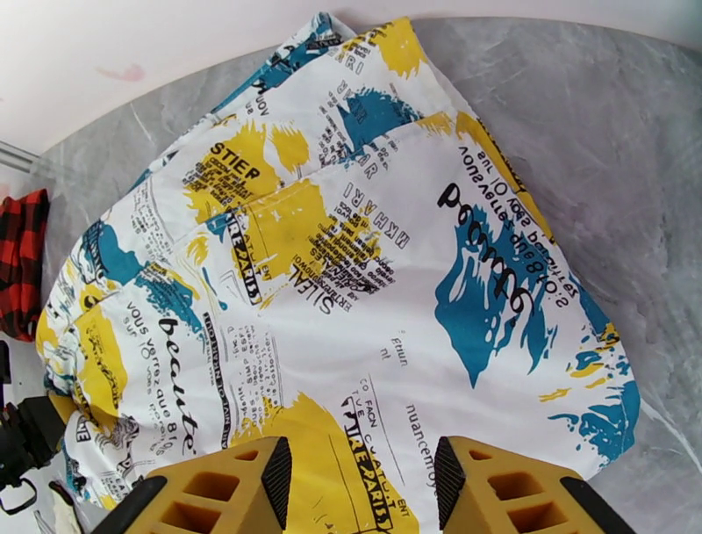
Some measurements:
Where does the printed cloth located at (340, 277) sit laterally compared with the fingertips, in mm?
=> It's 13 millimetres left.
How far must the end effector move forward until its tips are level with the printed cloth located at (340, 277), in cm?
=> Roughly 11 centimetres.
